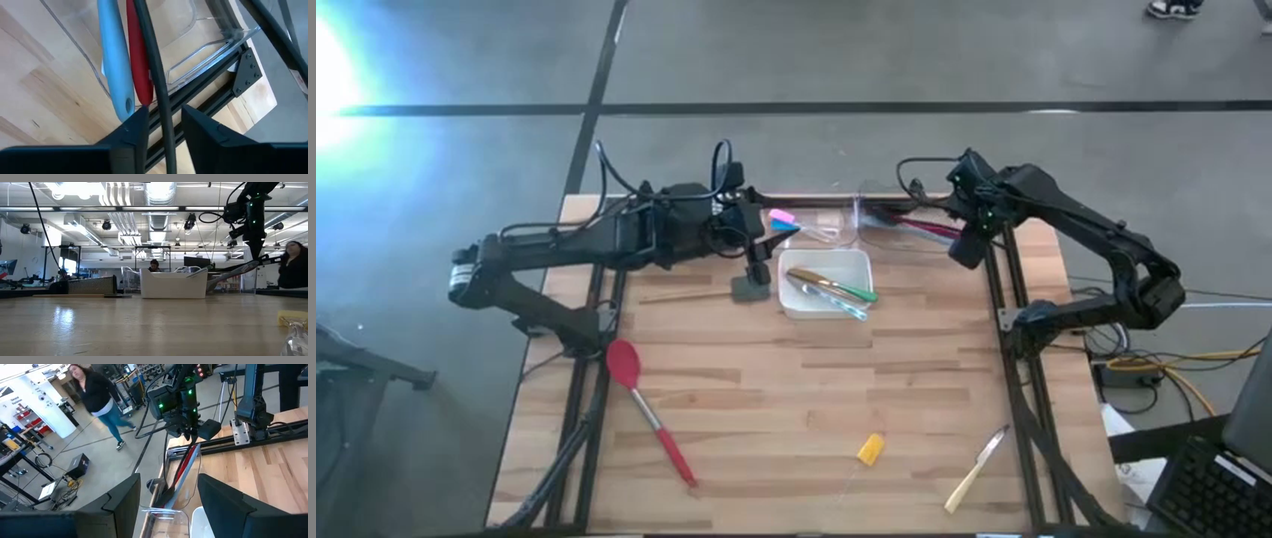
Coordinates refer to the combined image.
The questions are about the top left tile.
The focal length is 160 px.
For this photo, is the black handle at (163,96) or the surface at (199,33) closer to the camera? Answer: The black handle at (163,96).
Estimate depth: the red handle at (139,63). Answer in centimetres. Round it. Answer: 12 centimetres.
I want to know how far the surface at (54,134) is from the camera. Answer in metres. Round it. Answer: 0.22 metres.
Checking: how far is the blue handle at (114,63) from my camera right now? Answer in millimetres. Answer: 111 millimetres.
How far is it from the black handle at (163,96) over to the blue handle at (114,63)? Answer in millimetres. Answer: 44 millimetres.
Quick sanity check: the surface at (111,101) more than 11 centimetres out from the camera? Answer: Yes.
